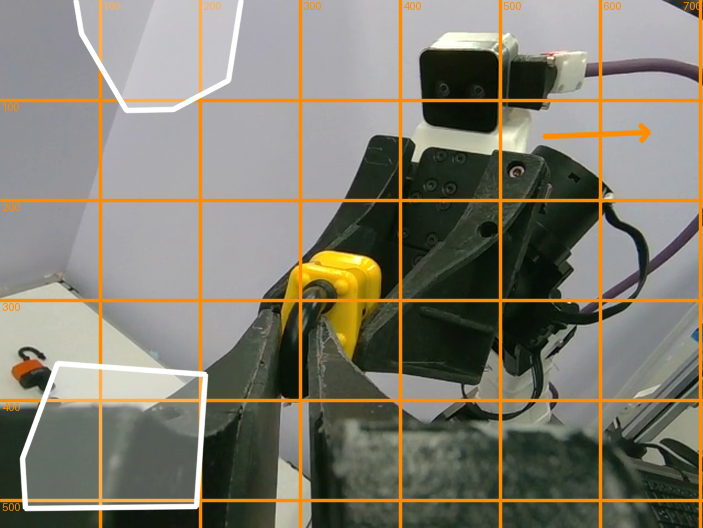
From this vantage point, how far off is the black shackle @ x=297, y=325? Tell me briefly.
Looks like 132mm.

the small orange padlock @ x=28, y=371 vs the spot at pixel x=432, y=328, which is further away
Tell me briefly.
It would be the small orange padlock @ x=28, y=371.

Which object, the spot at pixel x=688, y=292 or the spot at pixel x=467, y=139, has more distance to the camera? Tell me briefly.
The spot at pixel x=688, y=292 is the more distant one.

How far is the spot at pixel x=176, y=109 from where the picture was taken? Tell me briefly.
Depth: 834mm.

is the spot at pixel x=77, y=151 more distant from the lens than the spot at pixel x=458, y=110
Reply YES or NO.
YES

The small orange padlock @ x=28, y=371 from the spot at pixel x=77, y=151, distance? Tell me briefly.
The distance is about 404mm.

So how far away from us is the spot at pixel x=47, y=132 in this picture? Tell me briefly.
Around 768mm.

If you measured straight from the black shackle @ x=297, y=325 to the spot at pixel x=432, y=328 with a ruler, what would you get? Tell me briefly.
I'd say 64mm.

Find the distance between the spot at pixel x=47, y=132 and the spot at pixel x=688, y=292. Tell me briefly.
~1043mm

